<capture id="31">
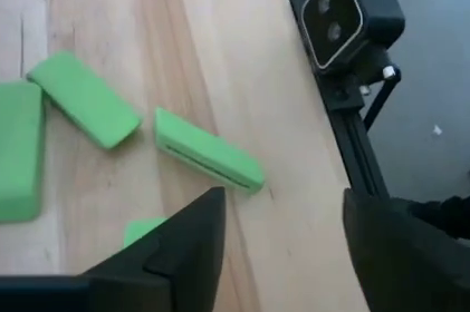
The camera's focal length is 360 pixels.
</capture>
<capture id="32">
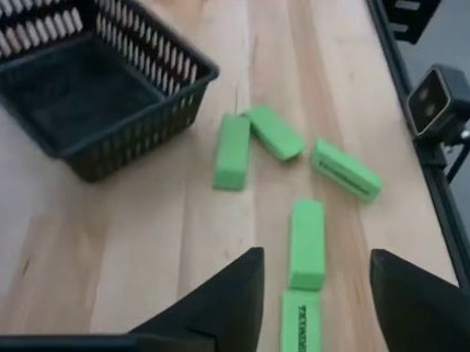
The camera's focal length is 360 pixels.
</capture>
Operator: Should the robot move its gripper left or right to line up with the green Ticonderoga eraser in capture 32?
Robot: right
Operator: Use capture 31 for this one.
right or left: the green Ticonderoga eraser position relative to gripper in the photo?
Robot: left
